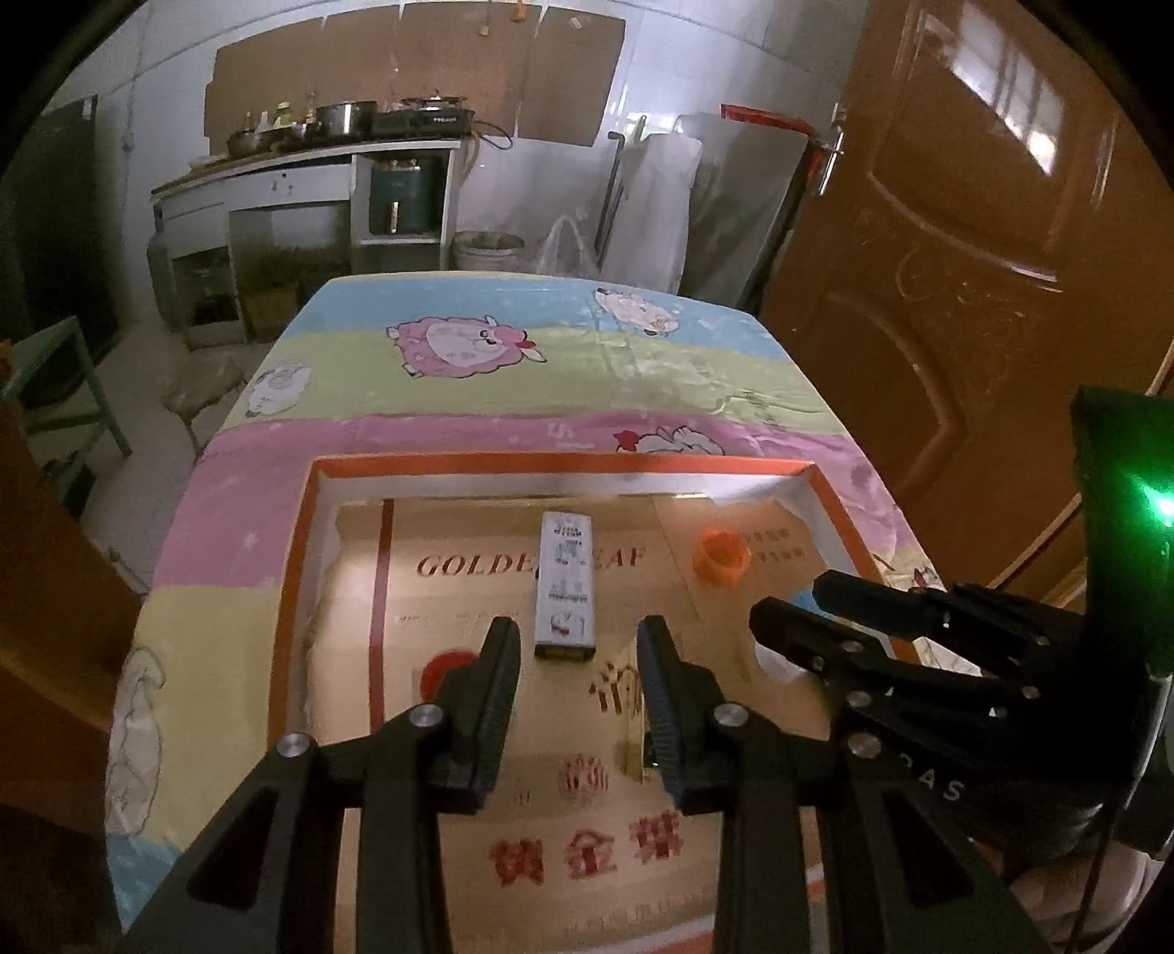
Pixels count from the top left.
Query: Seen from the camera, which is farther off, the orange cup or the shallow orange-rimmed box?
Result: orange cup
Query: Could you estimate how far the long white packet is from the camera (m)? Leave out the unit.
Result: 0.195
Query: Before I do anything, I need to know how wide the long white packet is. (in m) Leave out the unit.
Result: 0.026
